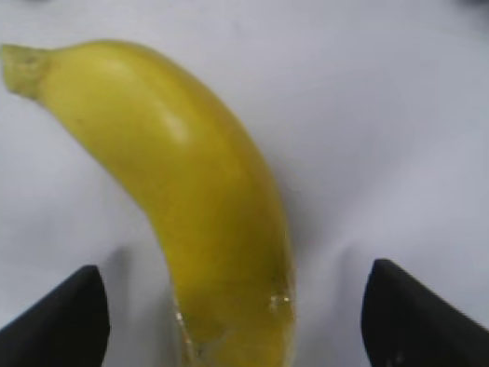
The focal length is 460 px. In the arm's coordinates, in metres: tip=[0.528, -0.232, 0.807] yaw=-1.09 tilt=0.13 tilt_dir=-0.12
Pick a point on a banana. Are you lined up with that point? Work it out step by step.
Banana: at (196, 214)
Spot straight below the gripper: (238, 302)
Gap right in the image ≈ -0.011 m
Gap up in the image ≈ 0.027 m
Image right, in the arm's axes = (cos(yaw), sin(yaw)) = (cos(-1.09), sin(-1.09)) = (0.462, -0.887)
Image up, in the arm's axes = (-sin(yaw), cos(yaw)) = (0.887, 0.462)
Move = gap right × image right + gap up × image up = -0.011 × (0.462, -0.887) + 0.027 × (0.887, 0.462) = (0.019, 0.022) m
Target = tip + move = (0.528, -0.232) + (0.019, 0.022) = (0.547, -0.210) m
Length of the move = √(0.019² + 0.022²) = 0.029 m
Lined up (within 0.02 m)? 0.029 ≥ 0.02, so no
